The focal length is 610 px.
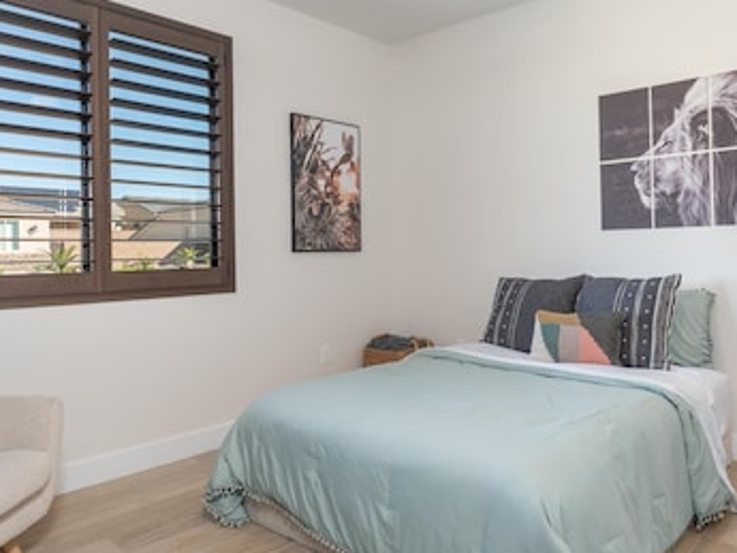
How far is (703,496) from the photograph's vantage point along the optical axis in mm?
2293

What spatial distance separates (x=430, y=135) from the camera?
14.4ft

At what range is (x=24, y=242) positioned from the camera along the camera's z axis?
291 centimetres

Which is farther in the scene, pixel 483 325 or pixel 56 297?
pixel 483 325

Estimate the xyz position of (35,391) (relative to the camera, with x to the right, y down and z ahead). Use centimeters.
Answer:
(-151, 53, 293)

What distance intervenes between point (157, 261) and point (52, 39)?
1165 mm

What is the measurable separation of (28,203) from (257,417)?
150 centimetres

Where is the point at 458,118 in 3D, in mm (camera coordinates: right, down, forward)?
(634, -1097, 4199)

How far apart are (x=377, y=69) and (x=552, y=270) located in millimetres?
2025

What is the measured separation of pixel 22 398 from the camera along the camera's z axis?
2342mm

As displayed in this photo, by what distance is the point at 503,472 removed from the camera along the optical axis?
66.1 inches

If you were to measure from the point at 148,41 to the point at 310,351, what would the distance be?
2.07 metres

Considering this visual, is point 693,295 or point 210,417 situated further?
point 210,417

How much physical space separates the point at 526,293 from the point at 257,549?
1910mm

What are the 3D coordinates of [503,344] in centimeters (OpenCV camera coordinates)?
(76, 38, 339)

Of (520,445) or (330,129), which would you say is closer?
(520,445)

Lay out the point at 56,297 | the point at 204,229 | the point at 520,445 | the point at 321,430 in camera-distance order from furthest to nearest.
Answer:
the point at 204,229 > the point at 56,297 > the point at 321,430 > the point at 520,445

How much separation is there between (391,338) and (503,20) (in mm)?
2271

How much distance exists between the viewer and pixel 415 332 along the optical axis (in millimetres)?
4514

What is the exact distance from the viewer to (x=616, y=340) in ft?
9.36

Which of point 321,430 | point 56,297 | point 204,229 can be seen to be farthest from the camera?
point 204,229

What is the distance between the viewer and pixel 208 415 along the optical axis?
3594 mm

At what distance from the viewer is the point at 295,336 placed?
403cm
